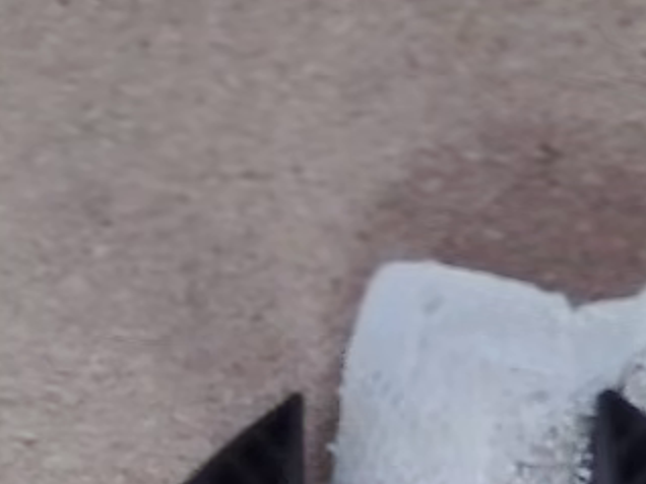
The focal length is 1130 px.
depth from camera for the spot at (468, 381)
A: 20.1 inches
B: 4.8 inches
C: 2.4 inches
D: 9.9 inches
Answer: B: 4.8 inches
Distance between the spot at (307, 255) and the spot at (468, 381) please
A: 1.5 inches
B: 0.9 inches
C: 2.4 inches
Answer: B: 0.9 inches
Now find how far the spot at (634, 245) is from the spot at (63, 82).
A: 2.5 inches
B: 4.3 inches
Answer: A: 2.5 inches
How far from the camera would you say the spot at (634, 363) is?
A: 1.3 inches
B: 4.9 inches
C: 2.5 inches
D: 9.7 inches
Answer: B: 4.9 inches
